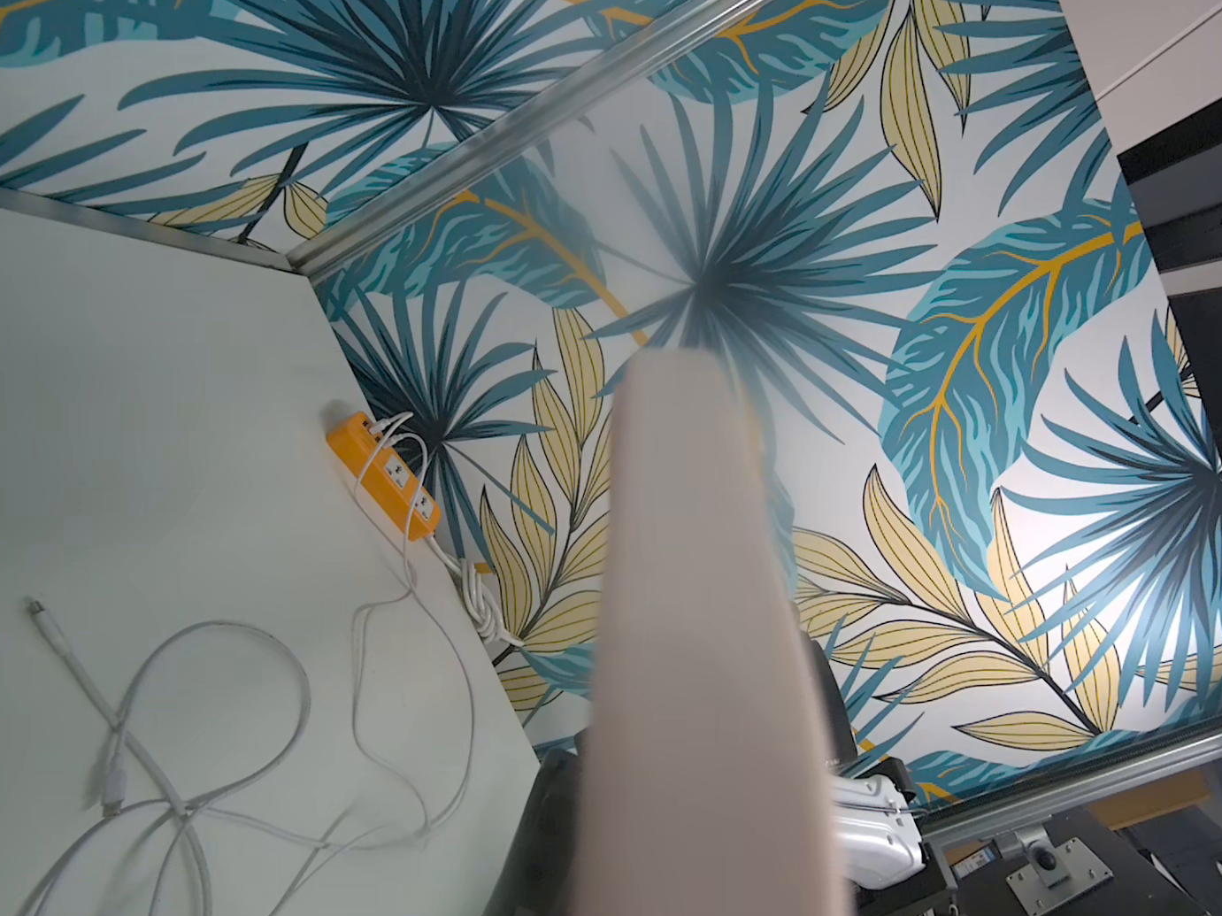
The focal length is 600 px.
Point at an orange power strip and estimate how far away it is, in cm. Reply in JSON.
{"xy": [389, 482], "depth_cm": 71.4}
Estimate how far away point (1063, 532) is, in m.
0.748
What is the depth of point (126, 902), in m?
0.355
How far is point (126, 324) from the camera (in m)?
0.509
